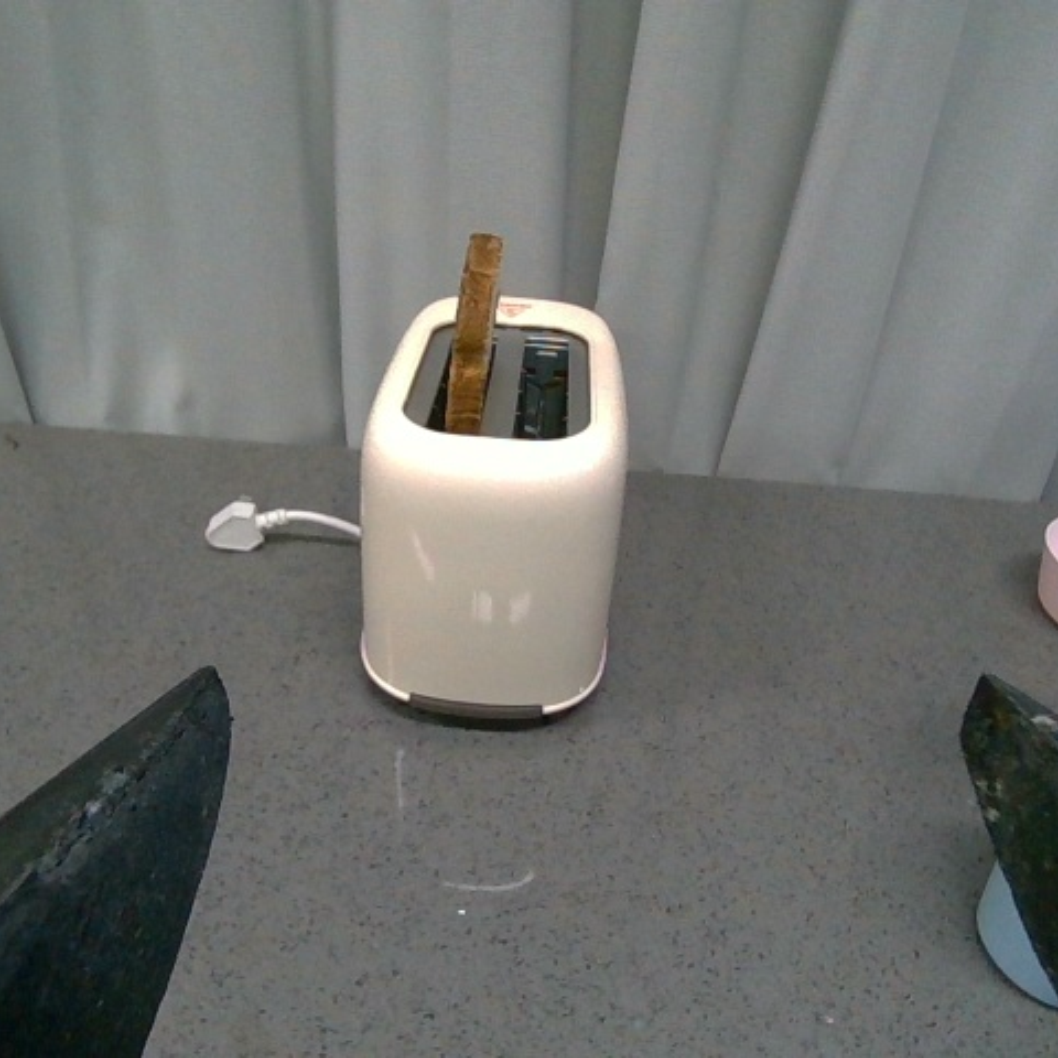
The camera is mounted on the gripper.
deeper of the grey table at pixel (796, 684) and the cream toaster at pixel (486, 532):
The grey table.
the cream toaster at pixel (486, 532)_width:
5 in.
